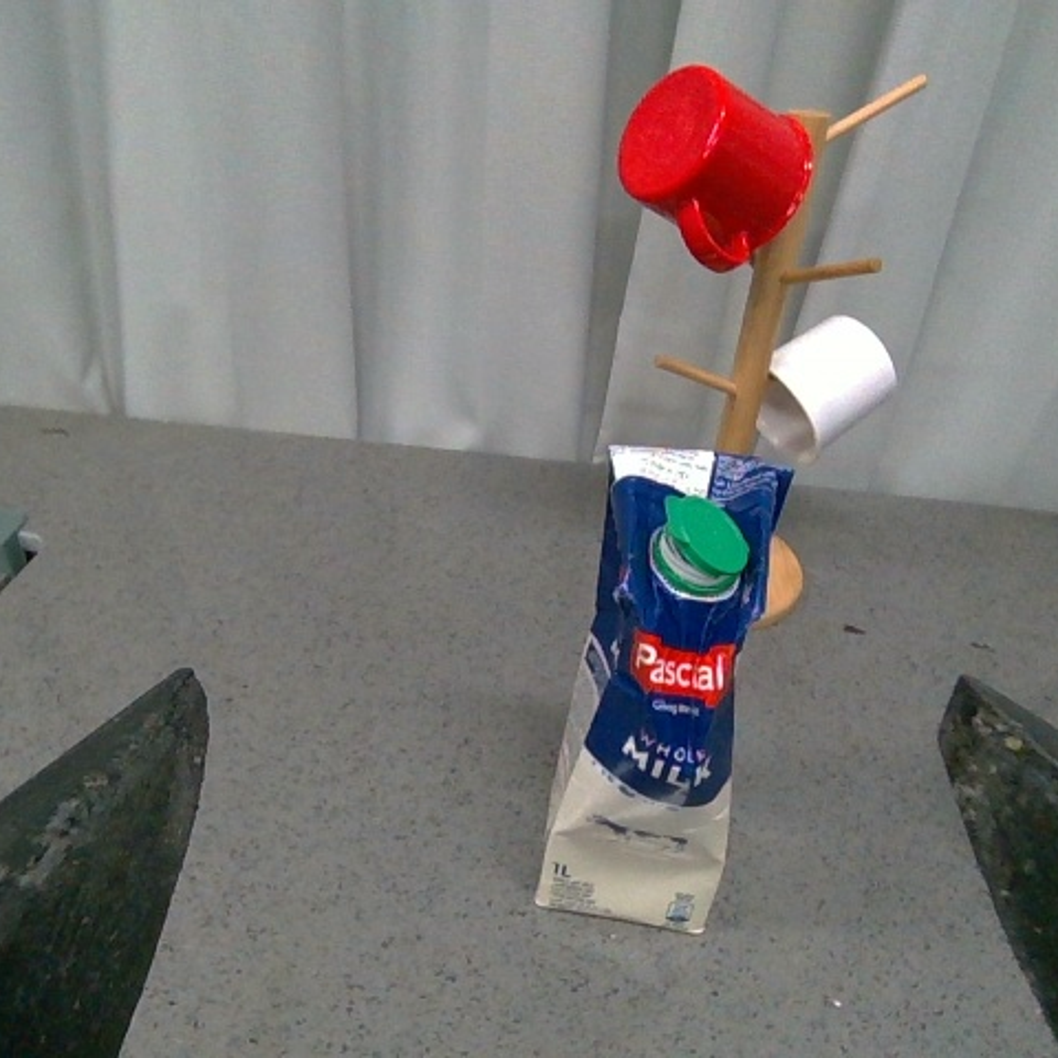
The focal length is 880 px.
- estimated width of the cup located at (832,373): 8.6cm
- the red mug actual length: 9.2cm
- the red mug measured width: 6.5cm
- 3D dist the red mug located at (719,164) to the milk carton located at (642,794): 28.1cm
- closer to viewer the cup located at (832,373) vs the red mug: The red mug
